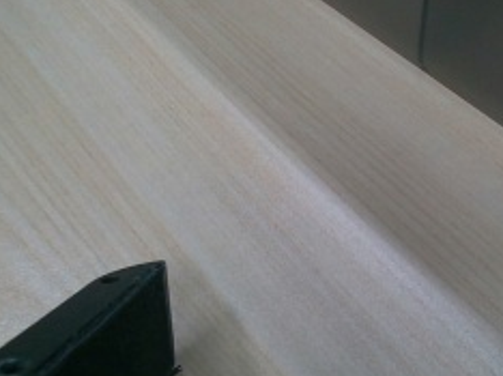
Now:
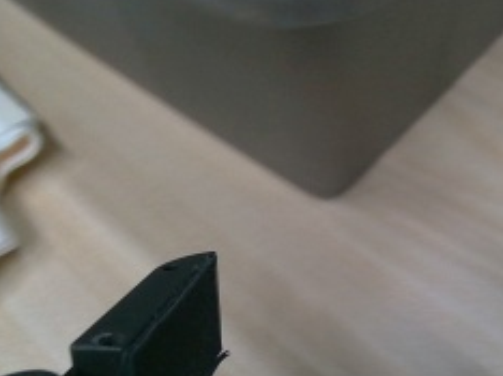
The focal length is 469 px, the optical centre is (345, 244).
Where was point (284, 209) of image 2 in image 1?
out of view
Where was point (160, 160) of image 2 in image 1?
[397, 118]
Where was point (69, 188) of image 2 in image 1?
[285, 138]
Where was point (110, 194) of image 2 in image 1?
[338, 153]
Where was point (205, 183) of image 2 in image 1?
[460, 156]
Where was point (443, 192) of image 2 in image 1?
out of view
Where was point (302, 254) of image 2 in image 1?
out of view
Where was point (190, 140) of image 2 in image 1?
[433, 99]
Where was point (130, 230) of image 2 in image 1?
[368, 204]
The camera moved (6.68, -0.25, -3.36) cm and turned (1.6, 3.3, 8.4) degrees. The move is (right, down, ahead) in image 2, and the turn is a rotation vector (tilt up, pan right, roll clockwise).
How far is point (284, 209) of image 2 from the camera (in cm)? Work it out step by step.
Same point in image 1: out of view, so can't triangulate
Depth: about 15.2 cm
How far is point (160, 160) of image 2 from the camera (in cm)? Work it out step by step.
Same point in image 1: (397, 118)
Lens distortion: small
With the camera's turn undone = (397, 118) rotated by (-1.6, -3.3, -8.4) degrees = (352, 128)
Parallax in x = 352 - 160 = 192 px
Pixels from centre = 352 - 345 = 7 px
Depth = (focal length * move right - pixels from centre * move ahead) / parallax = (469 * 6.68 - 7 * (-3.36)) / 192 = (3132.92 - (-23.52)) / 192 = 3156.44 / 192 = 16.4 cm
